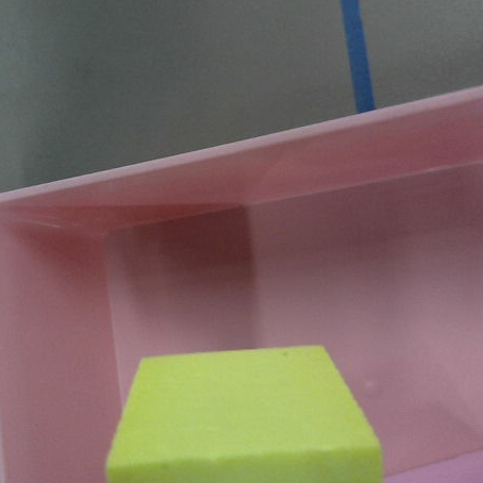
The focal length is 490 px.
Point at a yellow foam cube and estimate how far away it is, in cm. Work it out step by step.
Pixel: (244, 414)
Edges: (123, 414), (364, 414)
Size in the image = 364 - 123 = 241 px
True size ≈ 4.9 cm
Distance = focal length * true size / size in the image = 490 * 4.9 / 241 = 10.0 cm
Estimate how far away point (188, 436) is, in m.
0.094
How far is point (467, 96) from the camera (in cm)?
16.9
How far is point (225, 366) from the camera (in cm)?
12.2
